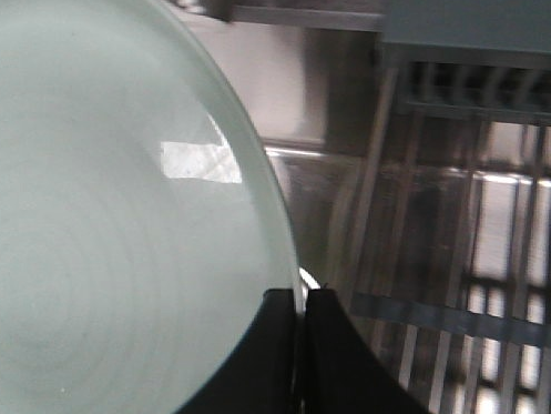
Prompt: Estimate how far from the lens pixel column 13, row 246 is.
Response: 16.4 centimeters

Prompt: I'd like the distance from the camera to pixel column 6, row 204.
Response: 16.4 centimeters

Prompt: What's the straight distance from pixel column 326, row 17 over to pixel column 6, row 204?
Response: 17.9 centimeters

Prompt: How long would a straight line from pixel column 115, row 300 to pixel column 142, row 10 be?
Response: 7.7 centimeters

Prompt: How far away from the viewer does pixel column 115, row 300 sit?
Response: 15.4 centimeters

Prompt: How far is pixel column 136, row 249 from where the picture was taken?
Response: 15.2 centimeters

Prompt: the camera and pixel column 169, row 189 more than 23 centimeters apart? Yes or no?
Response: No

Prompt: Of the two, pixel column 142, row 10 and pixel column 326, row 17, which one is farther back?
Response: Pixel column 326, row 17

